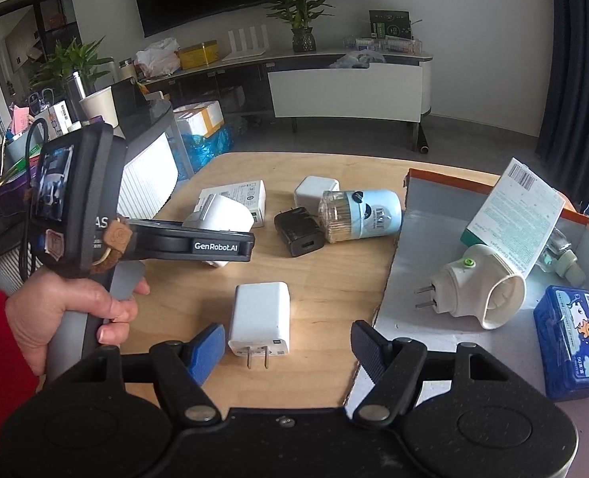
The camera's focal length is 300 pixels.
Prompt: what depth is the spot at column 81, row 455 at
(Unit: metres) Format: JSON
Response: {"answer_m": 0.032}

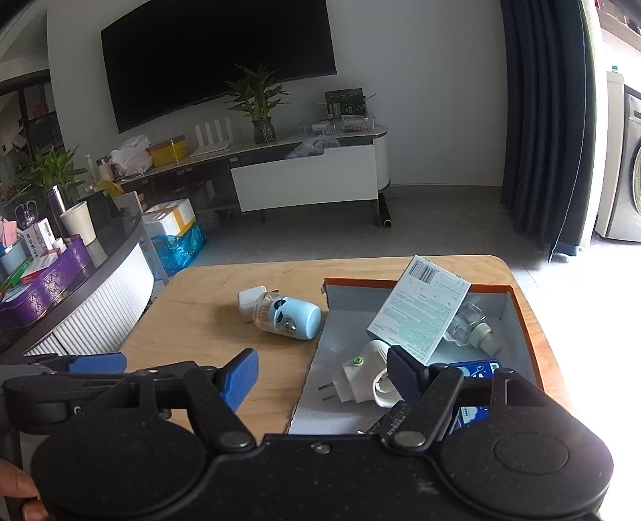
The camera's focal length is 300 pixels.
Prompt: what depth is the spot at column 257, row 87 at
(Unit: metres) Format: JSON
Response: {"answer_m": 1.065}

